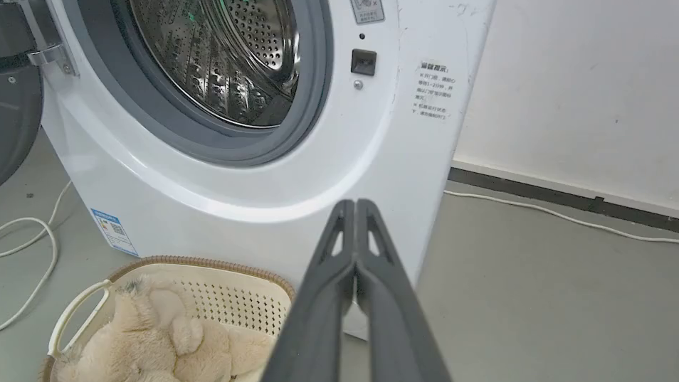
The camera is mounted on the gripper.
When the point at (398, 31) and the point at (254, 121) are compared by camera distance, the farther is the point at (254, 121).
The segment joining the point at (581, 57) and the point at (591, 186) has a length of 32.2 cm.
Seen from the camera, of the point at (581, 57) and the point at (591, 186) the further one is the point at (591, 186).
